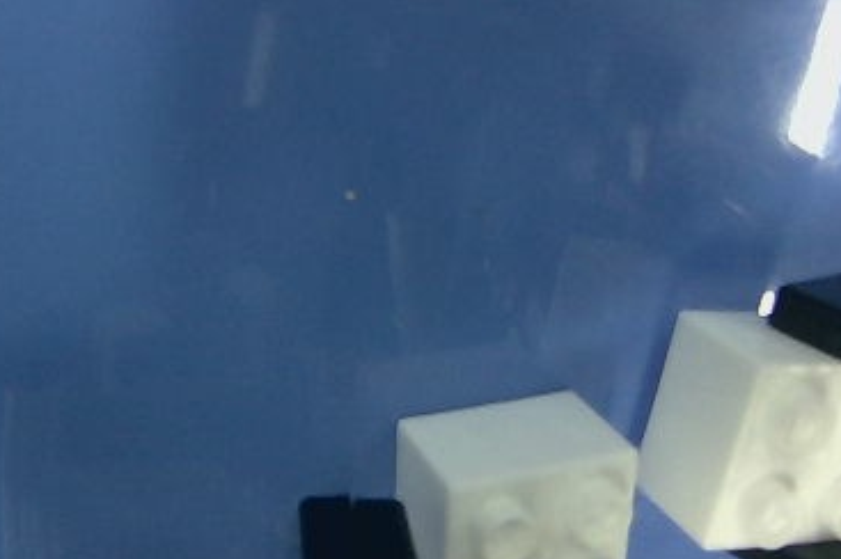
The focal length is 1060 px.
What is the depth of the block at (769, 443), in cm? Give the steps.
Physical size ≈ 3.5 cm
Edge pixels: (729, 549), (807, 346)
Size in pixels = √((807 − 729)² + (549 − 346)²) = 217 px
Distance = focal length × physical size / size in pixels = 1060 × 3.5 / 217 = 17.1 cm
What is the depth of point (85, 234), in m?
0.147
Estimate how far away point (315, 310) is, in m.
0.161
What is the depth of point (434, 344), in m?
0.170
